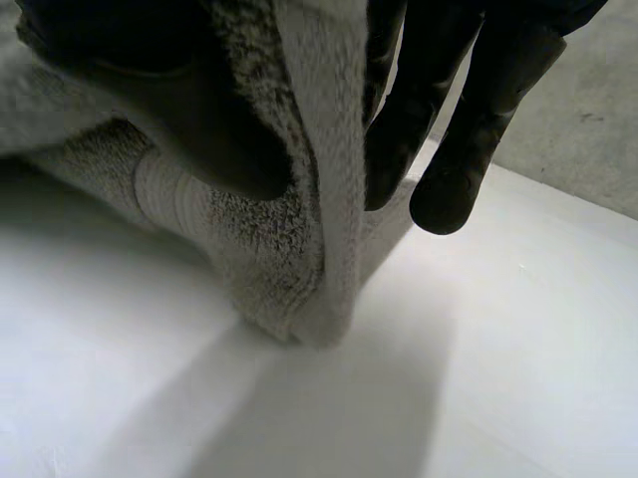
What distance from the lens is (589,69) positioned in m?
0.529

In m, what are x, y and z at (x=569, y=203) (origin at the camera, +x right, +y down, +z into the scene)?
(0.347, -0.044, 0.532)

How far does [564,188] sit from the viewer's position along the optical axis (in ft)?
1.943

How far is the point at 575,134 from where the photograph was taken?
0.563 m

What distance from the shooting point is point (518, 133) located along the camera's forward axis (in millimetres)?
594

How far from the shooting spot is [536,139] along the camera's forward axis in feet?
1.925

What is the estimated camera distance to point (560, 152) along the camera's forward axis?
57.9 cm

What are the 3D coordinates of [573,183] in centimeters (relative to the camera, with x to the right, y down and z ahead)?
(38.8, -7.8, 58.5)

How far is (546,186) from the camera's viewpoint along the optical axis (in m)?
0.578

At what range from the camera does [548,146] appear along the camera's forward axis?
58.3 centimetres

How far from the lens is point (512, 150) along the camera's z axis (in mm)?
606
